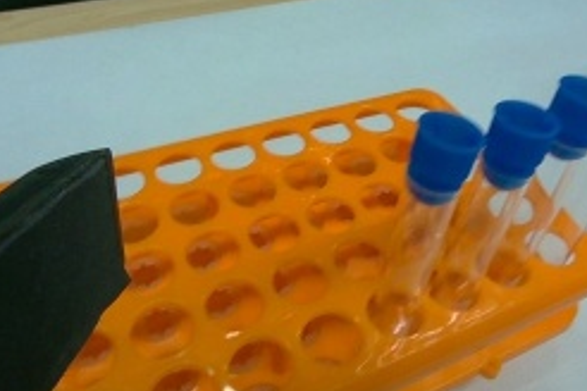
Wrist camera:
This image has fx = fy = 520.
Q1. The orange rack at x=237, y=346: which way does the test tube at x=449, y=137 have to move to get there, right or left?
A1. Left.

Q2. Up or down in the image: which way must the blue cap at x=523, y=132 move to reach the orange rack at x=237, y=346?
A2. Down.

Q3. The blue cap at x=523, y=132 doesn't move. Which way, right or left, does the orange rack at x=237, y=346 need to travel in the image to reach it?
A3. Right.

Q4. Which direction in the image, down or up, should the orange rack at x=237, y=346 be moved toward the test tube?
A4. Up.

